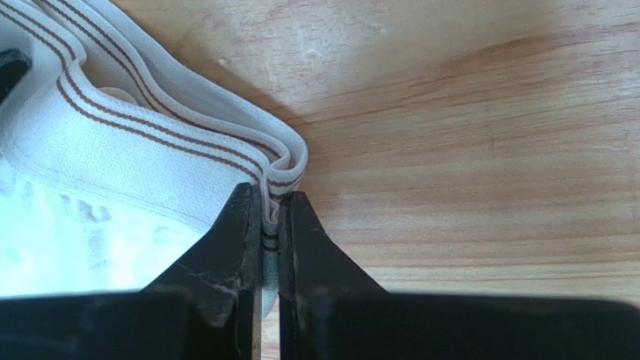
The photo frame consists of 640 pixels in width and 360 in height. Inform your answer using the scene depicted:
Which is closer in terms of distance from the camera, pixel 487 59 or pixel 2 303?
pixel 2 303

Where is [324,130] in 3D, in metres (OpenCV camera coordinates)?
(0.001, -0.013, 0.151)

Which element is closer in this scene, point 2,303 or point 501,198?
point 2,303

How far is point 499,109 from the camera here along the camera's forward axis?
0.14m

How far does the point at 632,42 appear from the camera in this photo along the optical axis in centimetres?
12.0

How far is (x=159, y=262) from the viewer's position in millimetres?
171

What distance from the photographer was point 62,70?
0.15m

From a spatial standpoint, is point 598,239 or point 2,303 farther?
point 598,239

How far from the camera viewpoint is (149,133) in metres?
0.15

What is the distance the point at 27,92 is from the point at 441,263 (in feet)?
0.41

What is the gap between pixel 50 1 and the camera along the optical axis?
14.9 cm

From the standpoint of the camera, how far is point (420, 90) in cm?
13.8

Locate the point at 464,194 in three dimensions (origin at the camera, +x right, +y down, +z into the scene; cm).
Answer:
(3.7, 0.3, 14.9)

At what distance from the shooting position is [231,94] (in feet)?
0.50

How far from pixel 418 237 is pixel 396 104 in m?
0.04

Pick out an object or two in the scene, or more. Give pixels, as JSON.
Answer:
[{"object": "folded band", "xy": [120, 150]}]

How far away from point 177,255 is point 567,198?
0.11 m
